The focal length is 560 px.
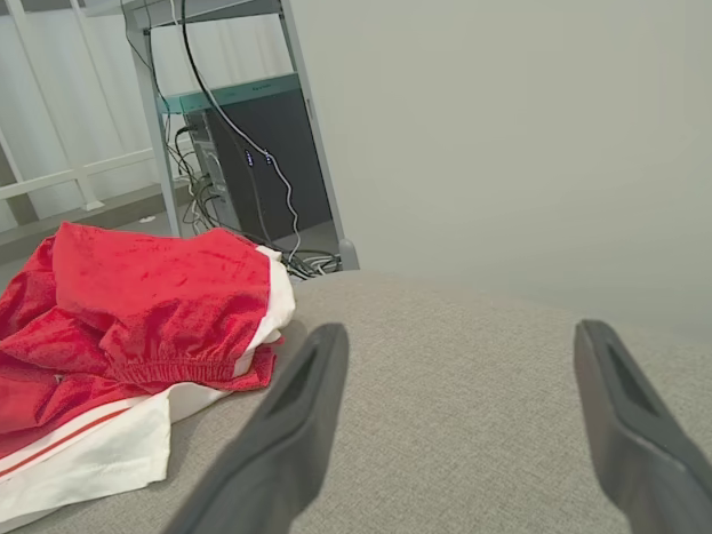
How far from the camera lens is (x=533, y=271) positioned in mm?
817

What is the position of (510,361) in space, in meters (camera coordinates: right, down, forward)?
(0.109, 0.068, 0.389)

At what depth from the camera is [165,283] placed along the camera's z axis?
42.9 cm

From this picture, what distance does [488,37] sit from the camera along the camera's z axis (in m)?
0.730

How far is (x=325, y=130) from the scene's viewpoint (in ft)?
3.478

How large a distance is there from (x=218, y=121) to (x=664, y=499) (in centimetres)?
190.5

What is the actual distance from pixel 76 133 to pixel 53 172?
18.9cm

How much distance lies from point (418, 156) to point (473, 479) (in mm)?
689

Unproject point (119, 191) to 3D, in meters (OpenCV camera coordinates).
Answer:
(-1.041, -0.335, 2.734)

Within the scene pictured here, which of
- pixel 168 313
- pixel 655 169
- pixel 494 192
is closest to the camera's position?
pixel 168 313

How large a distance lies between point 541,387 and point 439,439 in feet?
0.263

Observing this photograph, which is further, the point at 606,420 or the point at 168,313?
the point at 168,313

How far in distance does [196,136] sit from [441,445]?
1803 millimetres

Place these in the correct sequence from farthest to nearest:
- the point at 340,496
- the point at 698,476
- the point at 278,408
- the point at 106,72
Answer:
1. the point at 106,72
2. the point at 340,496
3. the point at 278,408
4. the point at 698,476

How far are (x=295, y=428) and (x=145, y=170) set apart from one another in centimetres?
288.0

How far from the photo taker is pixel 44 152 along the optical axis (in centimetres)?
257.4

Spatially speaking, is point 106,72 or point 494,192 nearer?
point 494,192

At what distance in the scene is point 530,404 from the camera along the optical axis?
13.13 inches

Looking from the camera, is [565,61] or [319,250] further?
[319,250]

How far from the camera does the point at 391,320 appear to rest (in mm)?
495

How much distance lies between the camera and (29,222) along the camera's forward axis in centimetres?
260.1

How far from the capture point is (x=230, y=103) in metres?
1.796

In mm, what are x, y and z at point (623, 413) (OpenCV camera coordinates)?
(39, 22, 77)
